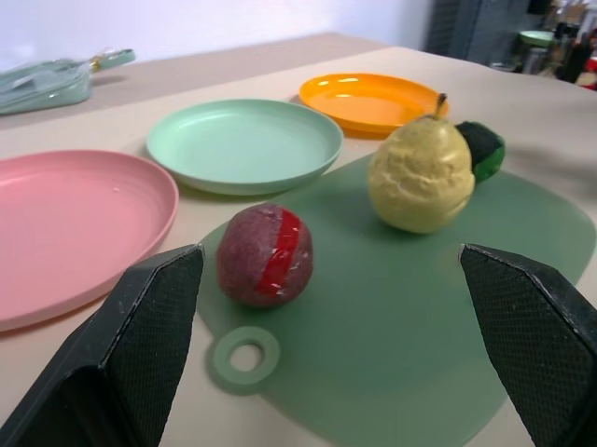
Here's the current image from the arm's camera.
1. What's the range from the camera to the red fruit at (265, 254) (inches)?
Around 7.4 inches.
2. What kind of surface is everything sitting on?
A light-coloured tabletop
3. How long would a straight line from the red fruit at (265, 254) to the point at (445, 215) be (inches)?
Around 5.2 inches.
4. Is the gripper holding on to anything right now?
No, its jaws are open and not holding anything.
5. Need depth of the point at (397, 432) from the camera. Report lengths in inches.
Around 6.4 inches.
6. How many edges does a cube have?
A cube has 12 edges.
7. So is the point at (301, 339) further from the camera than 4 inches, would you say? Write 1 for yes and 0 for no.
1
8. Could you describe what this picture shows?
Between two black gripper jaws, a green cutting board holds a dark red round object with a bright red stripe, a yellow pear-like fruit and a dark green item, with pink, mint green and orange plates nearby.
